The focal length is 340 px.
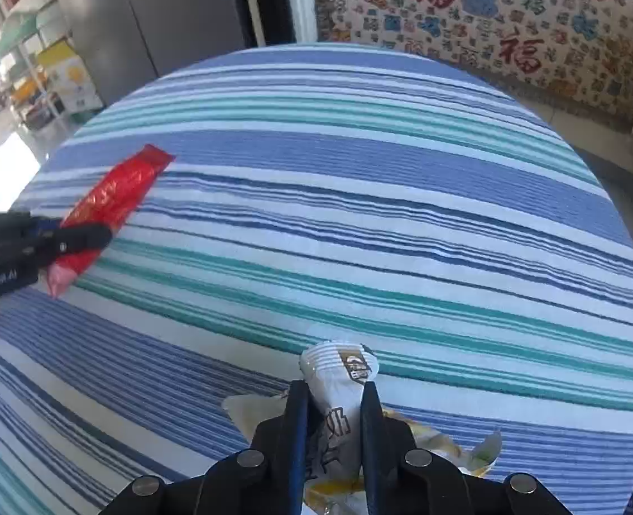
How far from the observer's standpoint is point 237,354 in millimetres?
169

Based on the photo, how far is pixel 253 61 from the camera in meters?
0.380

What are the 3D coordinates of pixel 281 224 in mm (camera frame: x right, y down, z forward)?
(-22, -21, 216)

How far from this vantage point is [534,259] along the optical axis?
0.185 m

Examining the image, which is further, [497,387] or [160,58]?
[160,58]

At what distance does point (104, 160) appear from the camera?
297 mm

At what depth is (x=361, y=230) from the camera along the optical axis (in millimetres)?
207

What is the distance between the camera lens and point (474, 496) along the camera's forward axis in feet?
0.194

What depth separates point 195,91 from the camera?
351 mm

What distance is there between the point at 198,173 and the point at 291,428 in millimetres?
222

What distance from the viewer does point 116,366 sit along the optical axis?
0.557ft

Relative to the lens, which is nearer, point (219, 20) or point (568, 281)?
point (568, 281)

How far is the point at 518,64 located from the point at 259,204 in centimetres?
82.7

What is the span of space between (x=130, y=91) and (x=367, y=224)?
55.49 inches

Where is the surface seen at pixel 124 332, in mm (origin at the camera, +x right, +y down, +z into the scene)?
(-117, 41, 182)

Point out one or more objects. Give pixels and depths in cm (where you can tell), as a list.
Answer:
- grey cabinet (154, 6)
- white crumpled wrapper (340, 366): 11.5 cm
- red wrapper (120, 185): 22.6 cm

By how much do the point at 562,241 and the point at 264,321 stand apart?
0.660ft

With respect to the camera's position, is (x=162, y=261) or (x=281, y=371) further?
(x=162, y=261)
